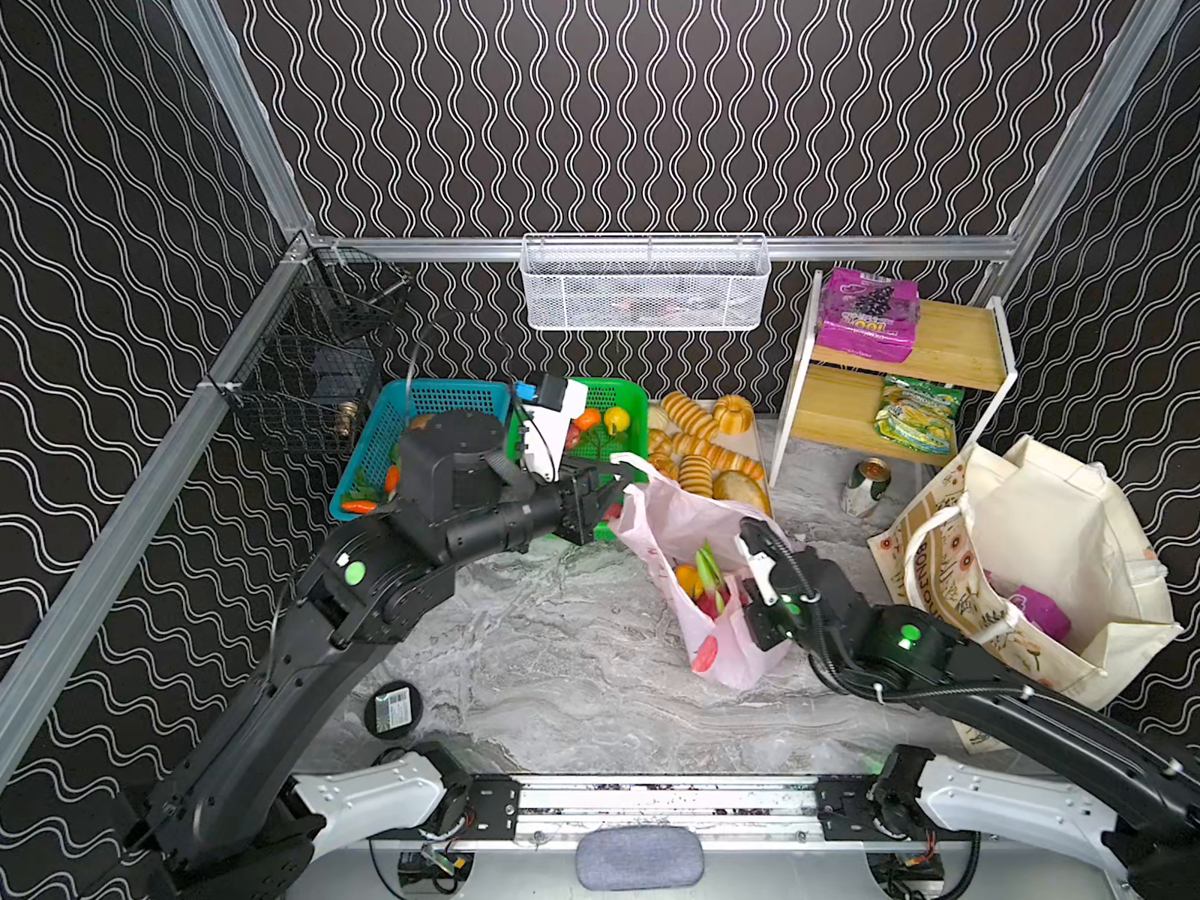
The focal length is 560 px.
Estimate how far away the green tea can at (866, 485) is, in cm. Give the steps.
Real span ≈ 11.5 cm
Edges: (852, 513), (880, 457)
Apparent span = √((880 - 852)² + (513 - 457)²) = 63 px
Depth = focal length × real span / apparent span = 560 × 11.5 / 63 = 102.2 cm
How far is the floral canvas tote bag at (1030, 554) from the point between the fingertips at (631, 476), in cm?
65.8
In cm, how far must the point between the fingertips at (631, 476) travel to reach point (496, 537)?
16.4
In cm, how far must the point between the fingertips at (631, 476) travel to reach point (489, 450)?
20.3
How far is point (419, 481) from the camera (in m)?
0.38
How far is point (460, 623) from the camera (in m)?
0.93
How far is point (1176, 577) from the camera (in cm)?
66.2
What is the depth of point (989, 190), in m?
0.90
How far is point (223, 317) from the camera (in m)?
0.77
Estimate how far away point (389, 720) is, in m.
0.82
